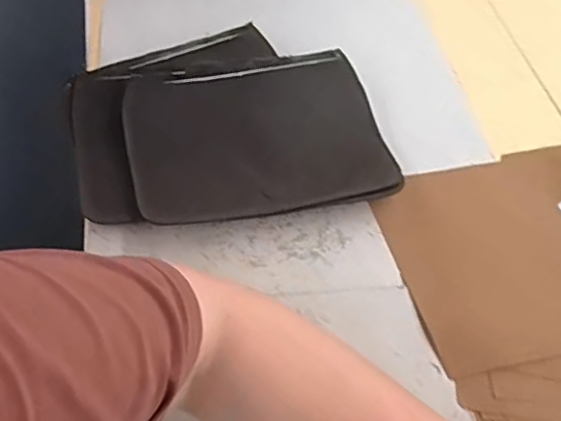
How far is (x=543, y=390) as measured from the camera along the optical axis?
1.410 ft

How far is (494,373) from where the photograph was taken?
1.420 ft

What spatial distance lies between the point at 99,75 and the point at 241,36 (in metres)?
0.151

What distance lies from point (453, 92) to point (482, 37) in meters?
0.103

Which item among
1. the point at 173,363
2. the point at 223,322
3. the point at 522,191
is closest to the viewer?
the point at 173,363

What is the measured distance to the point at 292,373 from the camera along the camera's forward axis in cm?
31.3

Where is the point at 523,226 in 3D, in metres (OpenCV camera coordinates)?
(0.194, 0.011, 0.497)

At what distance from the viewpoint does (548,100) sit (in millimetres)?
590

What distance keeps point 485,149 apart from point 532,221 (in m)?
0.081

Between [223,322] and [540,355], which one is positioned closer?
[223,322]

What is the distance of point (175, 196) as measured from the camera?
1.470 ft

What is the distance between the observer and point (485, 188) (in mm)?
517

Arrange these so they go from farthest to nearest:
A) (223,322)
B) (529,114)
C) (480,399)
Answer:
(529,114) > (480,399) > (223,322)

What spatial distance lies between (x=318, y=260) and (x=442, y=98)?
0.746 feet

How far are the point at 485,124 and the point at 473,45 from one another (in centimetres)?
11.8

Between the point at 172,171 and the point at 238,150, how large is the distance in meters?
0.059

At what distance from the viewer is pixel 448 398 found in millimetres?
422

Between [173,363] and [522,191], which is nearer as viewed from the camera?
[173,363]

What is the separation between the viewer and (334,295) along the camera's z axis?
451 mm

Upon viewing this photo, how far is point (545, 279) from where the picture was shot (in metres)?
0.472

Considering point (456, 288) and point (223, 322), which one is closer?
point (223, 322)

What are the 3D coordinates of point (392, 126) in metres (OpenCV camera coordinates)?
(0.102, -0.080, 0.541)

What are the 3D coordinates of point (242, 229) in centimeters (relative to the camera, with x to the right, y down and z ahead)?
(-3.3, 1.5, 46.9)
